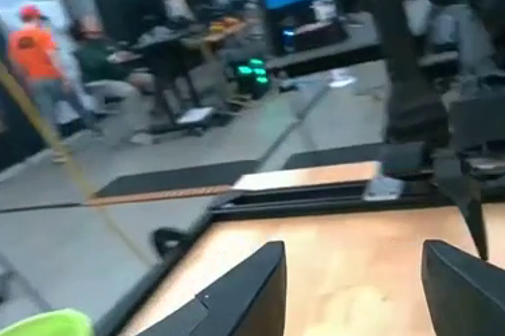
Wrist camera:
The forward offset of the green bucket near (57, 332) from the gripper's fingertips along the gripper's axis is 0.260 meters.
Relative to the end effector, the green bucket falls on the left.
To line up on the green bucket, the camera view shows the gripper should go down.
